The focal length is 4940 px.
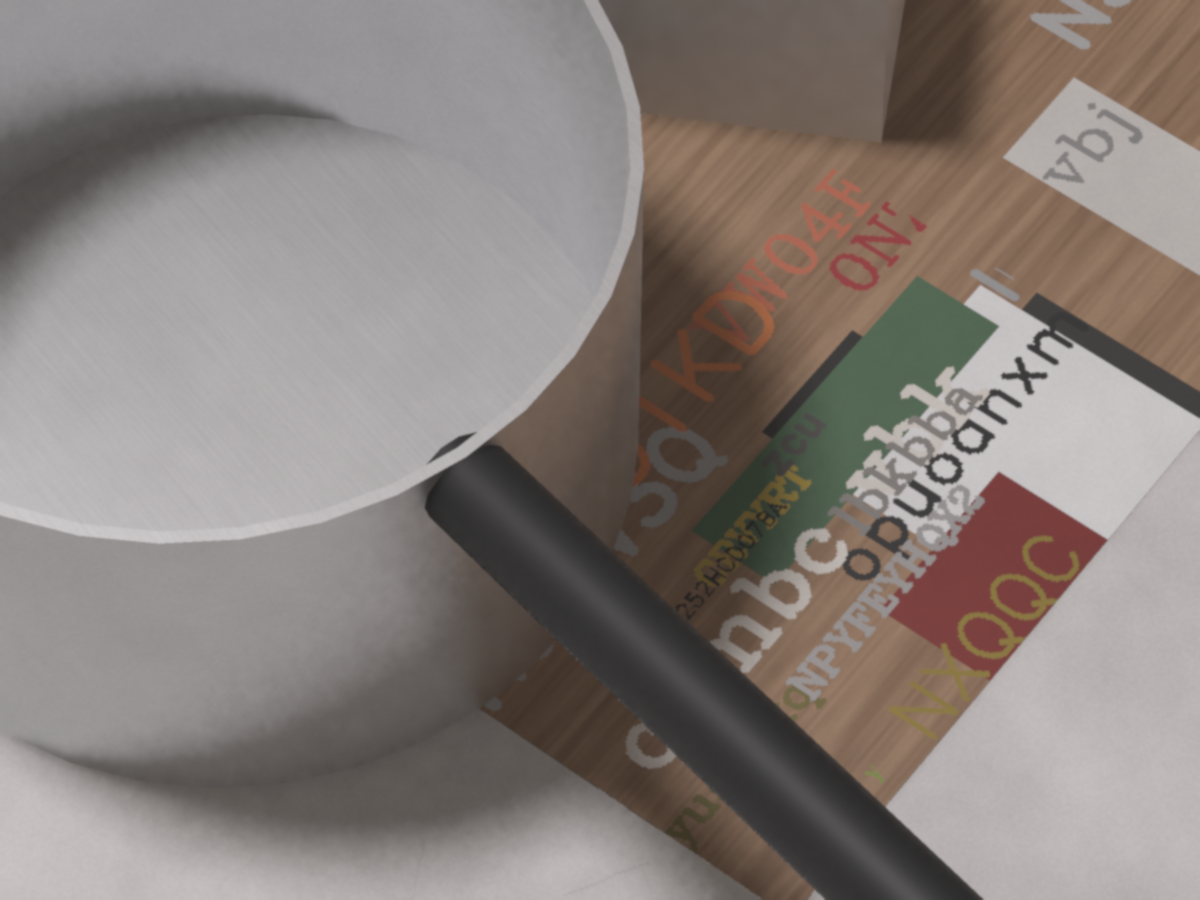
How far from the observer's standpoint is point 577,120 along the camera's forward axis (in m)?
1.171

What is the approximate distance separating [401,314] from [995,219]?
0.494ft

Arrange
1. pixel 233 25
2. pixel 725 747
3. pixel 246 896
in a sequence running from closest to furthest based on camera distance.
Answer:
pixel 725 747 → pixel 246 896 → pixel 233 25

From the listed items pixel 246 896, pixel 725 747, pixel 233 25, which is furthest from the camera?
pixel 233 25

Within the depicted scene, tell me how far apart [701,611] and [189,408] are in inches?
5.37

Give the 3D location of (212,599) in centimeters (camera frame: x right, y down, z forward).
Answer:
(-8.4, 3.3, 107.5)

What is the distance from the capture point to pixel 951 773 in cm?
115.0

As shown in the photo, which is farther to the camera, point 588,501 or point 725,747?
point 588,501

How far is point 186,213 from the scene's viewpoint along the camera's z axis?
1234 mm

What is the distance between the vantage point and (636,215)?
1096 millimetres

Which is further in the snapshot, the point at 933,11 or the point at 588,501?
the point at 933,11

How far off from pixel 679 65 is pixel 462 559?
187 mm

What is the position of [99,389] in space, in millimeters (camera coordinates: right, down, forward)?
(-122, -15, 1207)

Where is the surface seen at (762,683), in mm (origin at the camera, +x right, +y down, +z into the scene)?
(38, 55, 1163)

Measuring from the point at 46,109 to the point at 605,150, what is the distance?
0.156m

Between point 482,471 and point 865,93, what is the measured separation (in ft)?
0.703

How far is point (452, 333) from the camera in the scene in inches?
47.77

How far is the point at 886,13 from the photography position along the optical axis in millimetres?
1201

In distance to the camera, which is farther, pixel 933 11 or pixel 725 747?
pixel 933 11

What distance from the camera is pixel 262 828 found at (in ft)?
3.761

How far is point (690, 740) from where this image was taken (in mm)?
1012

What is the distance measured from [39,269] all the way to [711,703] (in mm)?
286

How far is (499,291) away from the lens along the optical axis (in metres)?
1.220
